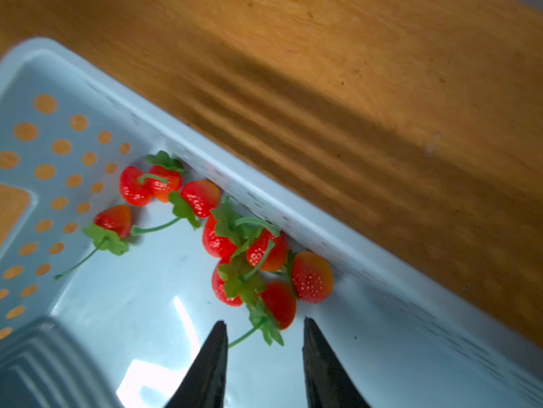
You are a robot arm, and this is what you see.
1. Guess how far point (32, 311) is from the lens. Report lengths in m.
0.141 m
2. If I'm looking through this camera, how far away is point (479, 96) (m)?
0.150 m
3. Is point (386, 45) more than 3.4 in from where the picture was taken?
Yes
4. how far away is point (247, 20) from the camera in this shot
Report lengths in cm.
17.6 cm
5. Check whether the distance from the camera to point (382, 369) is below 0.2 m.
Yes
